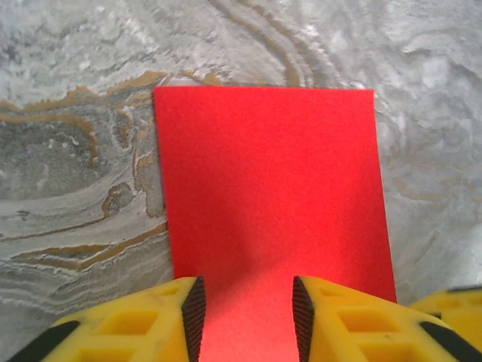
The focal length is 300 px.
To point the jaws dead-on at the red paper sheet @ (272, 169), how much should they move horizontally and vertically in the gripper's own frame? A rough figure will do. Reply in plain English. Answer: 1 centimeter to the right and 3 centimeters up in the end effector's frame.
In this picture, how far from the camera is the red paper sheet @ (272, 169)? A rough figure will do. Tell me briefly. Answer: Looks like 11 centimeters.
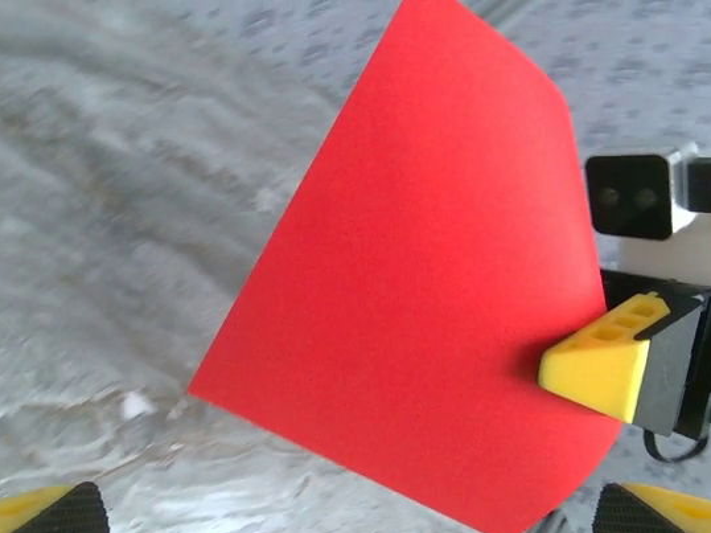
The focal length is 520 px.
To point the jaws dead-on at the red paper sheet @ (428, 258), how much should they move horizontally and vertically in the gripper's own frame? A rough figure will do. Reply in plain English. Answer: 3 centimeters to the right and 1 centimeter up in the end effector's frame.
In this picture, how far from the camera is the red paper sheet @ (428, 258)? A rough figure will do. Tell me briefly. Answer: Looks like 19 centimeters.
